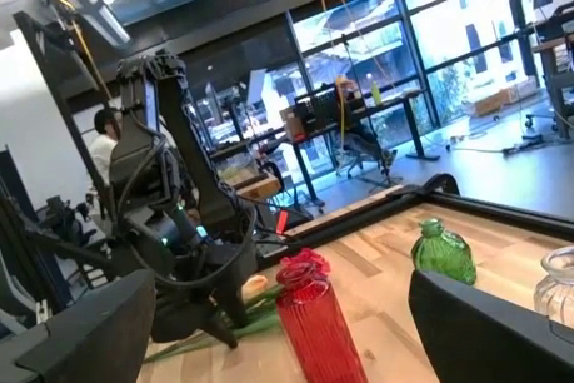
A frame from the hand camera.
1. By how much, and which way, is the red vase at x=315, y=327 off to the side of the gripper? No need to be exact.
0.04 meters right
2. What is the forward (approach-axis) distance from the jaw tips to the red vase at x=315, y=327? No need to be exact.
0.19 meters
